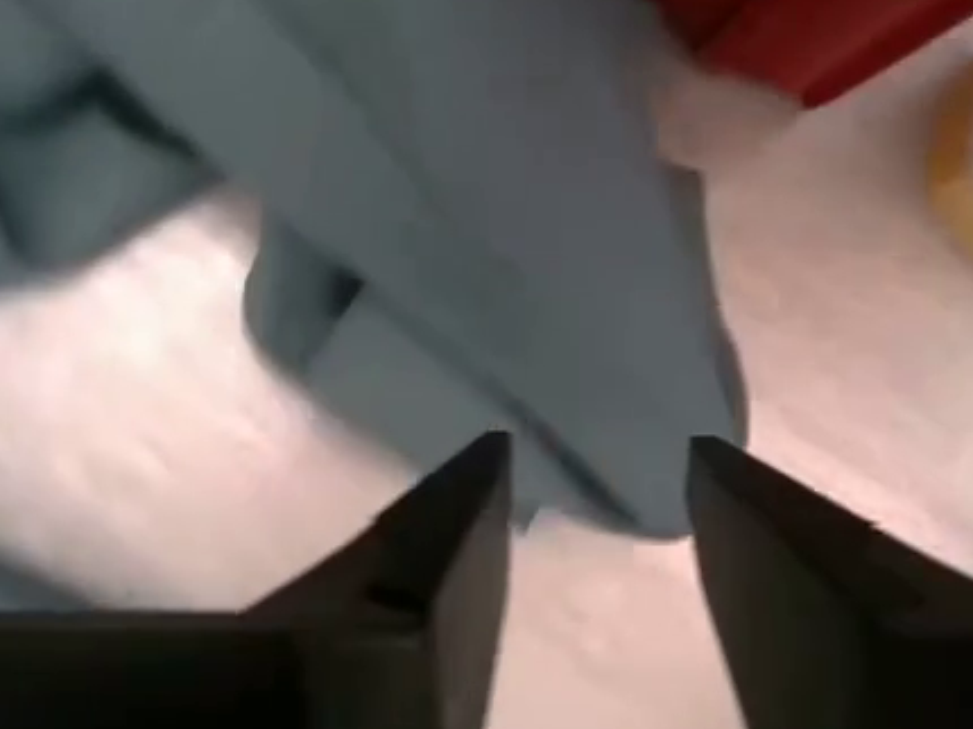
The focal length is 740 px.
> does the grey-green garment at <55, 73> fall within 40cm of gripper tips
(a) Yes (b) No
(a)
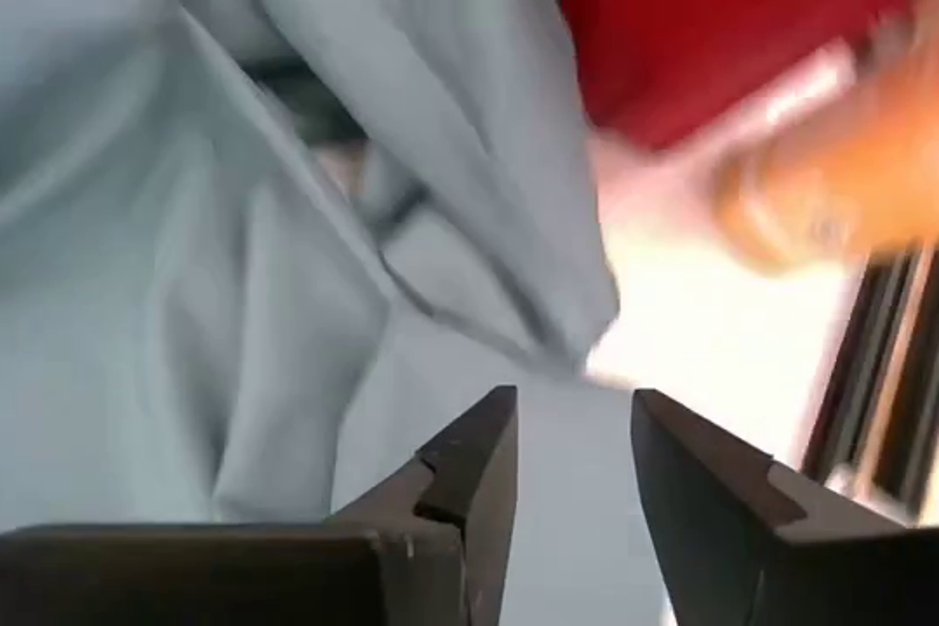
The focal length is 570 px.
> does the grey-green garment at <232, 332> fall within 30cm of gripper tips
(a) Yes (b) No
(a)
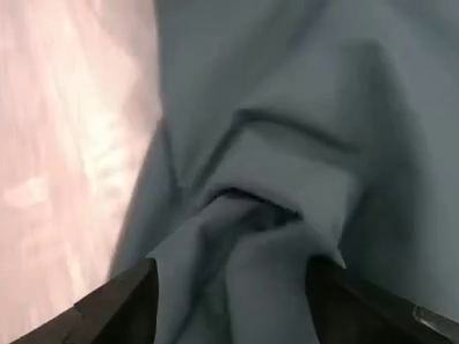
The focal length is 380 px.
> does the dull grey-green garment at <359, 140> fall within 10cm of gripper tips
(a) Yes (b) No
(a)
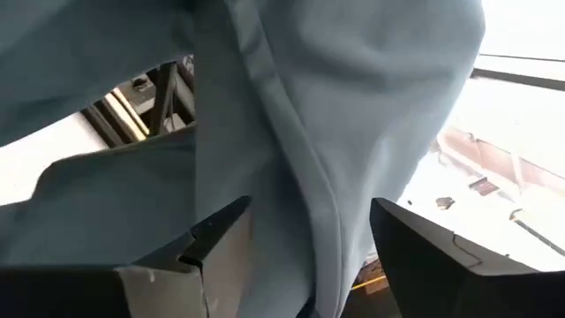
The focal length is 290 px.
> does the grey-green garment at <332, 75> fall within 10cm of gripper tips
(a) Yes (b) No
(a)
